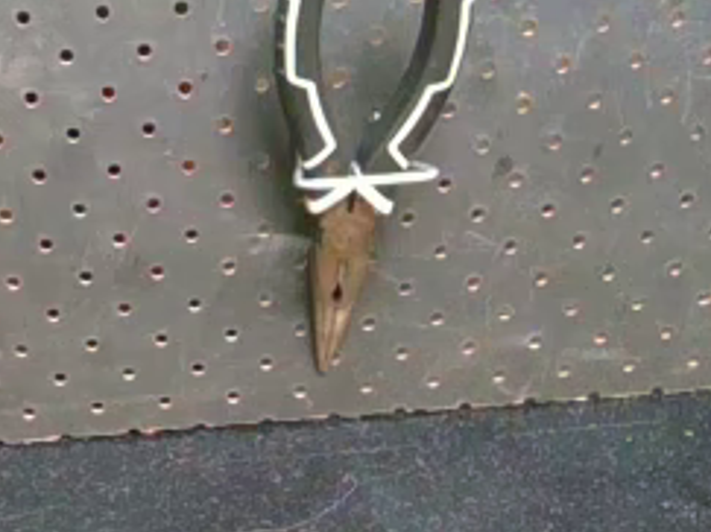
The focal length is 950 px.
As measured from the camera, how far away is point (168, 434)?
1.184 ft

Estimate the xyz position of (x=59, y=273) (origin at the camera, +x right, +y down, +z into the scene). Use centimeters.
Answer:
(-10.6, 0.2, 33.0)

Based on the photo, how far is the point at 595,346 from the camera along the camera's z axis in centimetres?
39.4

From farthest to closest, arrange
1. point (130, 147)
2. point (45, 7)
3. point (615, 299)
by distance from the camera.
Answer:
1. point (615, 299)
2. point (130, 147)
3. point (45, 7)

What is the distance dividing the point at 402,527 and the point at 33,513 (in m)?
0.13

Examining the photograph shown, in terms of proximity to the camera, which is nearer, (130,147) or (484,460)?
(130,147)

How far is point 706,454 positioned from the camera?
1.234 feet

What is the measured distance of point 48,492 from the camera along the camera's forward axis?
1.068 ft

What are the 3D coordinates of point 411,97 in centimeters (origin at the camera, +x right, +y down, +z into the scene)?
(1.6, -5.3, 31.3)

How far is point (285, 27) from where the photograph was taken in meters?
0.29

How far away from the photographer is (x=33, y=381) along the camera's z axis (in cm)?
34.1

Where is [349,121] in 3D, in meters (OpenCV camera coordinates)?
(-0.004, -0.050, 0.339)

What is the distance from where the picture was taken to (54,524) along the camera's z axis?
31.2 cm

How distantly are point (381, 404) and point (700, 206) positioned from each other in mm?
136

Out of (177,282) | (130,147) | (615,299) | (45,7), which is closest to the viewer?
(45,7)

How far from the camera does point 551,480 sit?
35.4cm

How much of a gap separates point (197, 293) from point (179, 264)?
0.043 ft

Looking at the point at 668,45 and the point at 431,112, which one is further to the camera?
the point at 668,45

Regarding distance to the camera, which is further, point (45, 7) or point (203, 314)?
point (203, 314)

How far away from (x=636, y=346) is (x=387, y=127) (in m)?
0.15

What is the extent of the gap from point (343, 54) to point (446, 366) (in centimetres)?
12.8

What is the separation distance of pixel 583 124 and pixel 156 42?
153 millimetres

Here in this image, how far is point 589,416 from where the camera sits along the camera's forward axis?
0.39 meters
